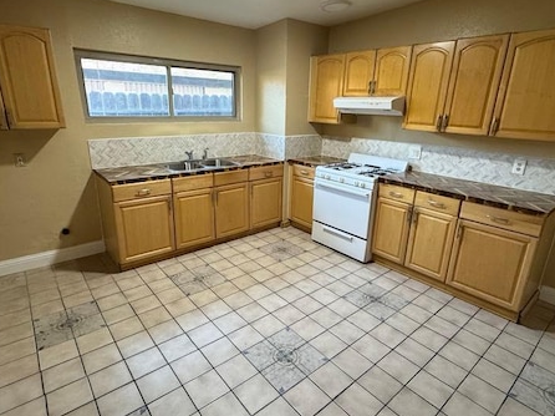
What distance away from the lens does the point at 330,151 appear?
4.23m

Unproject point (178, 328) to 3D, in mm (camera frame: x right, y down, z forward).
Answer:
(-703, 853, 2285)

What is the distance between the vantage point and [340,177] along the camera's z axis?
3.29 metres

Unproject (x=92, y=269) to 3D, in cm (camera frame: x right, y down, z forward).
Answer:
(-176, 59, 306)

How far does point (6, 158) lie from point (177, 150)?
1.51 metres

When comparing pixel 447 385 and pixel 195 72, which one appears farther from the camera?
pixel 195 72

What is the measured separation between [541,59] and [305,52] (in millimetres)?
2342

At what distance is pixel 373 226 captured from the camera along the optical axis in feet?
10.4

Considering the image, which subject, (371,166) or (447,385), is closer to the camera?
(447,385)

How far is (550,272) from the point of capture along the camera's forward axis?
2626 mm

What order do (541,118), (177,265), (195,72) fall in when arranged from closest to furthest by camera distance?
(541,118) < (177,265) < (195,72)

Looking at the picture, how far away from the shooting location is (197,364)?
1.98 m

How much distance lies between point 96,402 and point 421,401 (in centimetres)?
175

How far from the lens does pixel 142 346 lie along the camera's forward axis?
6.90 ft

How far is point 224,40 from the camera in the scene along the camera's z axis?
149 inches

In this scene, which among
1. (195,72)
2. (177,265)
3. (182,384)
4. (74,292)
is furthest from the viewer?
(195,72)

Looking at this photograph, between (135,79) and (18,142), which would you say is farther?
(135,79)

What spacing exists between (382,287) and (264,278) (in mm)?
1061

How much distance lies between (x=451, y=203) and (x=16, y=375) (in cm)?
317

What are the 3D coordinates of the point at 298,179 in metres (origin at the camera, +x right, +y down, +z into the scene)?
(0.25, -0.35, 3.94)

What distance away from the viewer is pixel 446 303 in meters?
2.64

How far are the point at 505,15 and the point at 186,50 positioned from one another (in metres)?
2.99

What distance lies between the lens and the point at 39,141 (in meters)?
2.86
